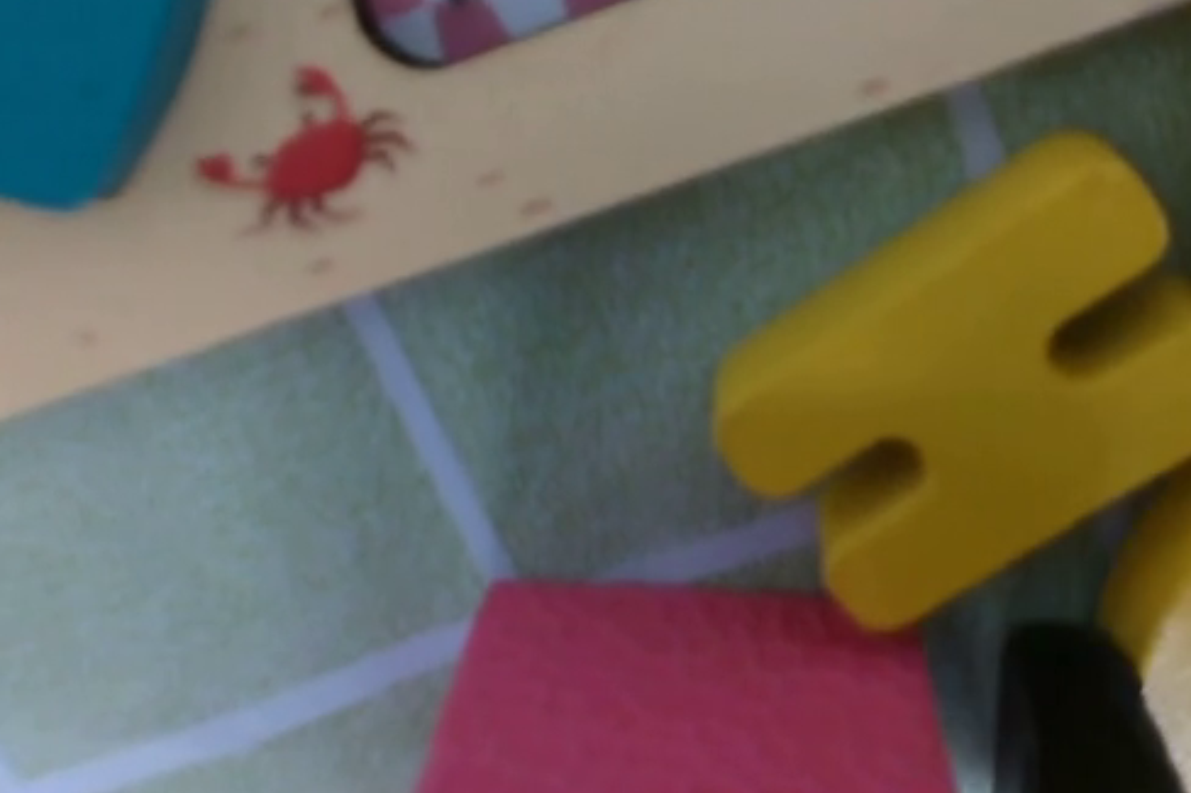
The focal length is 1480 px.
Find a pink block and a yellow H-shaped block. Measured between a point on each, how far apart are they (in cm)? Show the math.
Pink block: pixel (687, 764), depth ≈ 9.7 cm
Yellow H-shaped block: pixel (994, 384), depth ≈ 10.2 cm
Offset in the image plane ≈ 3.3 cm
Depth offset = 10.2 - 9.7 = 0.5 cm
Distance = √(offset in the image plane² + depth offset²) = √(3.3² + 0.5²) = 3.3 cm
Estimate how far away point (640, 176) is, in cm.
10.5
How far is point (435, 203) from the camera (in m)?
0.107
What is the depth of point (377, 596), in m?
0.128
